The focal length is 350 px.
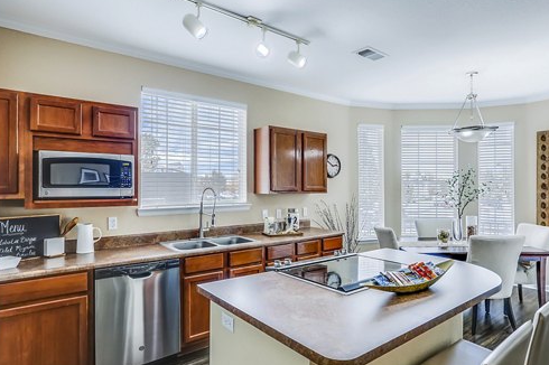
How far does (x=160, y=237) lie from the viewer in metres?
3.47

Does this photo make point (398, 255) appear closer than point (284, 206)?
Yes

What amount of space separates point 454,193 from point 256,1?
4.19m

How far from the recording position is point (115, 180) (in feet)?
9.65

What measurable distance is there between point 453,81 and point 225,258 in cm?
340

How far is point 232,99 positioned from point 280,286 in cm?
269

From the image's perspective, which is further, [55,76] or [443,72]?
[443,72]

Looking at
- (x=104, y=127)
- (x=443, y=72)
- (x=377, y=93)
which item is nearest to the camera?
(x=104, y=127)

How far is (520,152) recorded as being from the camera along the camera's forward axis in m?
5.00

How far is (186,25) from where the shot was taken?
2.37 metres

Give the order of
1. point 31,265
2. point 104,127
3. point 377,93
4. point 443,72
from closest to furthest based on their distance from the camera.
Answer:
1. point 31,265
2. point 104,127
3. point 443,72
4. point 377,93

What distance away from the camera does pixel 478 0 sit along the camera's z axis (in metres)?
2.37

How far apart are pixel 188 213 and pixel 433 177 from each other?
387cm

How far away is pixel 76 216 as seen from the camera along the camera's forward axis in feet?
9.92

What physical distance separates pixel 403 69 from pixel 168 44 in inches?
96.6

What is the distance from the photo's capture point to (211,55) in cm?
348

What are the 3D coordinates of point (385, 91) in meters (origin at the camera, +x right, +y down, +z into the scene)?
(1.51, -1.23, 4.72)

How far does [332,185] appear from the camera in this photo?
16.7ft

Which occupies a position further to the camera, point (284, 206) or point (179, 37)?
point (284, 206)

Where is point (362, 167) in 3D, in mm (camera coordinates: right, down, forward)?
(1373, -234, 5426)

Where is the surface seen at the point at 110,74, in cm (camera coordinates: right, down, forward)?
(-149, -98, 328)

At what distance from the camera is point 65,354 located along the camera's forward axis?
2436 mm

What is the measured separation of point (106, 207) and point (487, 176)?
5.18 meters
